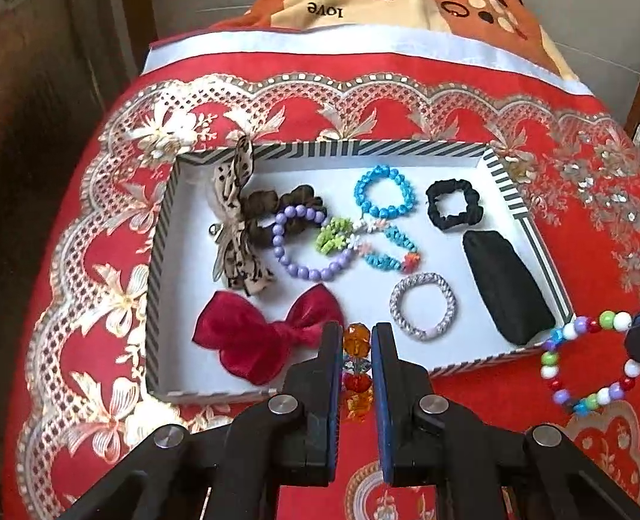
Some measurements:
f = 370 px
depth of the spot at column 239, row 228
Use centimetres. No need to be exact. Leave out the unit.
30
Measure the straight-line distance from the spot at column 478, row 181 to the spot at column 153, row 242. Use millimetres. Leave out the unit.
329
